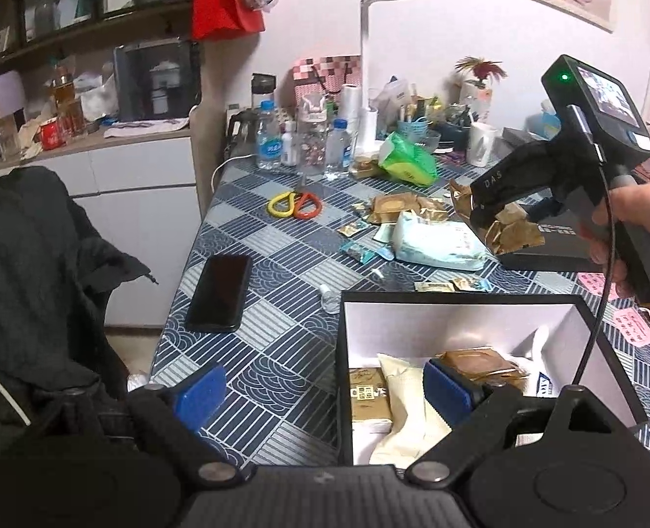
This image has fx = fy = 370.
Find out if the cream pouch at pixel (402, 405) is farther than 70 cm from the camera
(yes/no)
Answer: No.
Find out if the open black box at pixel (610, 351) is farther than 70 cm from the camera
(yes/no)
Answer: No.
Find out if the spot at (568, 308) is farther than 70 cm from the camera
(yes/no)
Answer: No.
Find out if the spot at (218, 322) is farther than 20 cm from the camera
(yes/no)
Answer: Yes.
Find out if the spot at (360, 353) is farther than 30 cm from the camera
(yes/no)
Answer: Yes.
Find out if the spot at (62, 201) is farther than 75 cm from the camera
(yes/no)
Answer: No.
